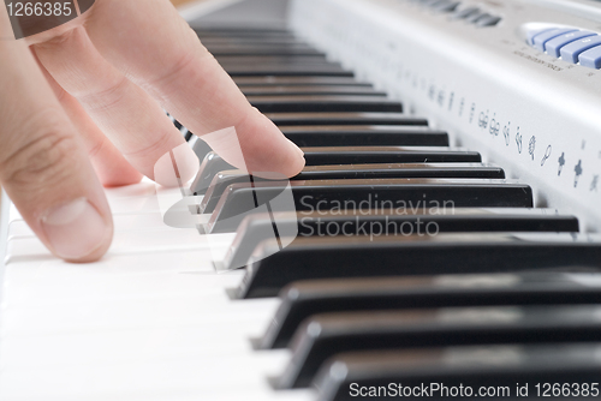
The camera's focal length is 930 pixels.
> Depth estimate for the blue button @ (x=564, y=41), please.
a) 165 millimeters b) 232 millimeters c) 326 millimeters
b)
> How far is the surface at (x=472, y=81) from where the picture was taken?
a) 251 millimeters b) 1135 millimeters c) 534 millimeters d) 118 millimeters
a)
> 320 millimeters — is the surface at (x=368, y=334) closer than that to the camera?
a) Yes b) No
a)
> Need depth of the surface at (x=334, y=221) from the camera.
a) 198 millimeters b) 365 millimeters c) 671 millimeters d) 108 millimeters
a)
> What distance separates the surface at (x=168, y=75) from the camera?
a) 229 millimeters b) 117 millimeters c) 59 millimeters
a)
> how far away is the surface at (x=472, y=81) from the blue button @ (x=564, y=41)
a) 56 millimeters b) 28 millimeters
b)
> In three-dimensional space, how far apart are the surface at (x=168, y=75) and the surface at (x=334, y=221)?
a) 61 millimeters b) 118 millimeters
a)
